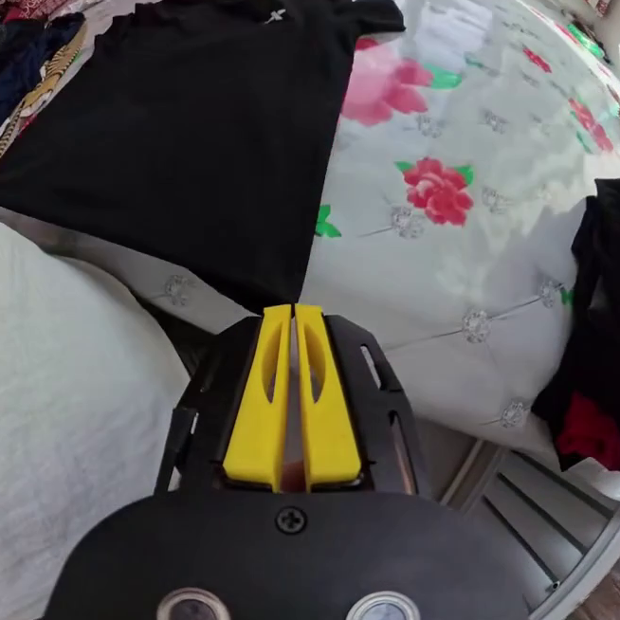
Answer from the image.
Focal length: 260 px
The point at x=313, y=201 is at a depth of 0.266 m.
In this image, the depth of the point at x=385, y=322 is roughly 0.257 m.
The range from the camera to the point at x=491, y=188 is 0.271 m.
